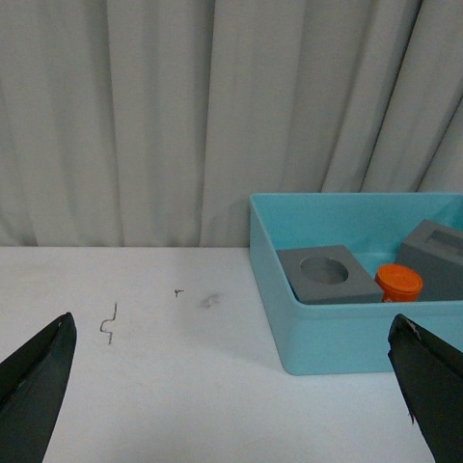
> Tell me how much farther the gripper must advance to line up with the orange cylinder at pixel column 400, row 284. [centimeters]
For the fingertips to be even with the orange cylinder at pixel column 400, row 284, the arm must advance 24.1 cm.
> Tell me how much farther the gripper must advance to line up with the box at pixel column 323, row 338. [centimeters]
For the fingertips to be even with the box at pixel column 323, row 338, the arm must advance 18.9 cm.
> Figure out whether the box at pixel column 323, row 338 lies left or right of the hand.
From the hand's current position, the box at pixel column 323, row 338 is to the right.
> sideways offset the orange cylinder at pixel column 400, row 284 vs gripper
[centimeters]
Taken left-right from the claw, the orange cylinder at pixel column 400, row 284 is located 21.0 cm right.
